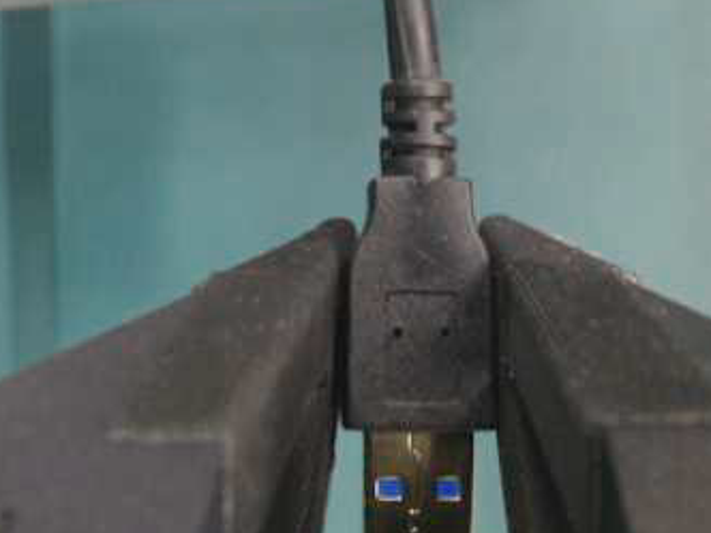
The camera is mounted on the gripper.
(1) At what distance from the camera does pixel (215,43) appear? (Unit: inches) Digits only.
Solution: 8
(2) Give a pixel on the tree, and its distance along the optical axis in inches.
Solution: no tree in view
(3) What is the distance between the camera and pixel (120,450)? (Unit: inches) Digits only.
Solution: 3
